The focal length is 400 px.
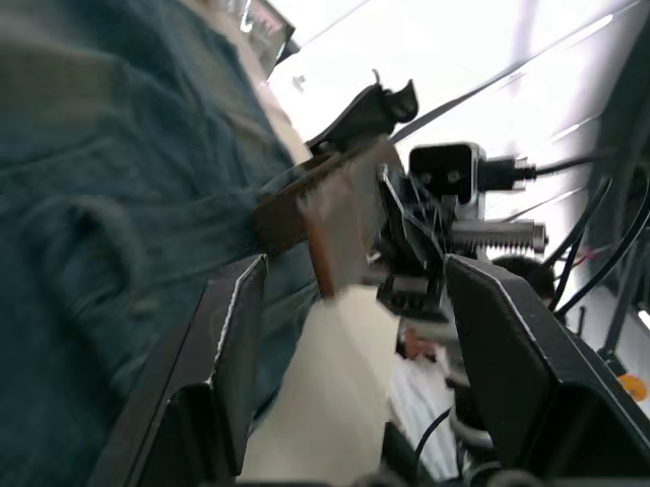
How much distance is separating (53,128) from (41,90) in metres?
0.022

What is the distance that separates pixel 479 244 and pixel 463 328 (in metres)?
0.130

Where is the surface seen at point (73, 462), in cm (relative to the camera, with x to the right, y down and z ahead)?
(-7.4, 6.4, 11.6)

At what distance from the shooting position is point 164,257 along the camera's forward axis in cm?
20.0

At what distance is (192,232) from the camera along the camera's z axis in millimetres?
236

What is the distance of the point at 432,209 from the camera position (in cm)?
20.0

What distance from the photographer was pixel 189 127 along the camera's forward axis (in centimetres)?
30.5

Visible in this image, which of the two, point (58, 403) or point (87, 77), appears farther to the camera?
point (87, 77)

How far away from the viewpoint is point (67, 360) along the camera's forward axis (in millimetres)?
126

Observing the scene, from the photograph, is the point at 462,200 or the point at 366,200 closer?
the point at 366,200

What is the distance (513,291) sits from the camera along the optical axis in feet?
0.244

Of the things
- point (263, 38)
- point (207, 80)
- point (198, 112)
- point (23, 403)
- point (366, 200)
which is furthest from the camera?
point (263, 38)

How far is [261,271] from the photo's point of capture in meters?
0.092

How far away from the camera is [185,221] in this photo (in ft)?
0.776

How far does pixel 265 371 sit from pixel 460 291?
17.0 cm

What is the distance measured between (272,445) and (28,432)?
0.133m

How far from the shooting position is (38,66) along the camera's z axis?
0.195 metres

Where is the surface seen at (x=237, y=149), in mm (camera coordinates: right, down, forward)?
(-85, -90, 382)

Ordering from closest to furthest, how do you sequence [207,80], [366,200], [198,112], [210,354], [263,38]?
[210,354] → [366,200] → [198,112] → [207,80] → [263,38]

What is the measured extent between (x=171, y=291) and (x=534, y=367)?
0.531 ft

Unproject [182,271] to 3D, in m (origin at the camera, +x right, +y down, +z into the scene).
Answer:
(-0.074, 0.014, 0.205)

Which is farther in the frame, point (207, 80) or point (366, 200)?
point (207, 80)

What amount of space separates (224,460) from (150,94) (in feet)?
0.891
